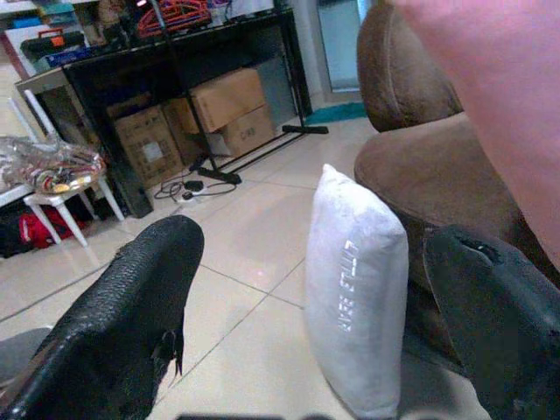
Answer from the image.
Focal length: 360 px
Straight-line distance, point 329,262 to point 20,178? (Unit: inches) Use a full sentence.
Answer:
The vector from point 329,262 to point 20,178 has a length of 57.3 in.
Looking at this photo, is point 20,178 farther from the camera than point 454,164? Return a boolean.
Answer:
True
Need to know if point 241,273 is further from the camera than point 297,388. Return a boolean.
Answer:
True
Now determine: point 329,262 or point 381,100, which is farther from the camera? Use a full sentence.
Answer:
As for point 329,262 and point 381,100, the farther away is point 381,100.
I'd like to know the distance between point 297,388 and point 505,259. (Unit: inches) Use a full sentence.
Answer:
The segment joining point 297,388 and point 505,259 has a length of 28.9 in.
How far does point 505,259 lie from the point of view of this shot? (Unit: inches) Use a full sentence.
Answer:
In camera coordinates, point 505,259 has a depth of 2.9 in.
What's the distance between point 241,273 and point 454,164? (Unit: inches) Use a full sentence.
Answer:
The 3D distance between point 241,273 and point 454,164 comes to 28.8 in.
